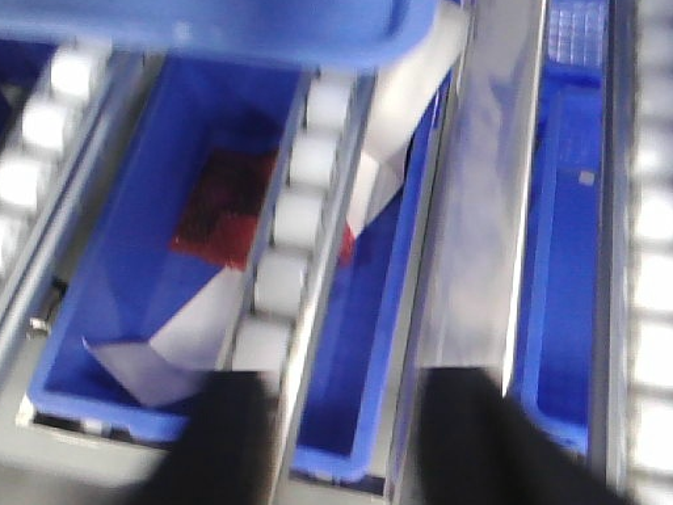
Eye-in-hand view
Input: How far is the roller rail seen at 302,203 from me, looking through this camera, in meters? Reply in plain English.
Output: The camera sees the roller rail seen at 302,203 at a depth of 0.316 meters.
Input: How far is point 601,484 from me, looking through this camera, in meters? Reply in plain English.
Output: The camera sees point 601,484 at a depth of 0.082 meters.
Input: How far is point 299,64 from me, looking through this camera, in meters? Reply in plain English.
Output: The camera sees point 299,64 at a depth of 0.318 meters.
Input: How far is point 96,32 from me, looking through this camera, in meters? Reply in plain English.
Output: The camera sees point 96,32 at a depth of 0.332 meters.
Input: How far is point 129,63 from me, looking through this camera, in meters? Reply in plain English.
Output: The camera sees point 129,63 at a depth of 0.373 meters.
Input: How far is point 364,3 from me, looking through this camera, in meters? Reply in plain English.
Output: The camera sees point 364,3 at a depth of 0.314 meters.
